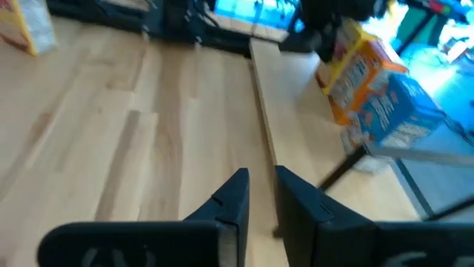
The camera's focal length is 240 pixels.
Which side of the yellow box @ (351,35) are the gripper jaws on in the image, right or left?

Left

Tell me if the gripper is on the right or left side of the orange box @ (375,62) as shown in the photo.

Left

